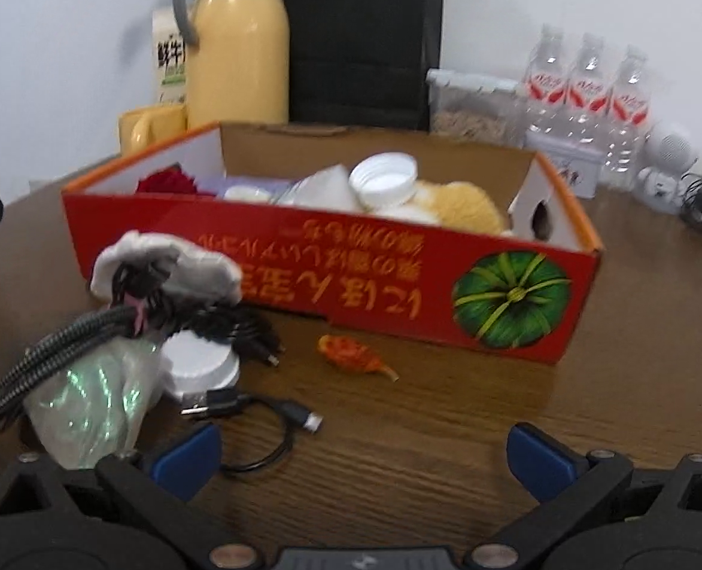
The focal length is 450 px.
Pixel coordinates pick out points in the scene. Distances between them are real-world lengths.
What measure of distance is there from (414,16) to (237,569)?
608 millimetres

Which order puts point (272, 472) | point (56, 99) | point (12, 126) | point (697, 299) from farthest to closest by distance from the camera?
point (12, 126) > point (56, 99) > point (697, 299) > point (272, 472)

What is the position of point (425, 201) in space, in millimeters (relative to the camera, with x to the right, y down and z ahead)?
(47, -54, 281)

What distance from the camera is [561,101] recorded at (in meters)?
0.541

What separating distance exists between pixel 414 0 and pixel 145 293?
51.3 centimetres

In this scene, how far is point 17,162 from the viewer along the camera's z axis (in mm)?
1129

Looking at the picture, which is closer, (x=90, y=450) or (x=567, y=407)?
(x=90, y=450)

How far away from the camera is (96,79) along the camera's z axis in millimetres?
872

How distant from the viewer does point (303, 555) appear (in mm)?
53

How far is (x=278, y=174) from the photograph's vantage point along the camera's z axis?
17.97 inches

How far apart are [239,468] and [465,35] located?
665 millimetres

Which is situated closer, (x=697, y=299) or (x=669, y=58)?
(x=697, y=299)

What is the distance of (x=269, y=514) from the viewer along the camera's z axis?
0.150 m

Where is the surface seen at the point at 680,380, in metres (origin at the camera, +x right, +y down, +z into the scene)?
(0.206, 0.055, 0.217)

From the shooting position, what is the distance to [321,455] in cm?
17.6

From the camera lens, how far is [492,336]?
0.227m

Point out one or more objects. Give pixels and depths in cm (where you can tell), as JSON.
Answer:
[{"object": "crinkly translucent bag", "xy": [90, 404], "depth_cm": 14.4}, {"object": "braided cable", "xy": [48, 362]}, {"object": "thin black USB cable", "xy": [289, 412]}]

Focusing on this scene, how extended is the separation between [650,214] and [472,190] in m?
0.379
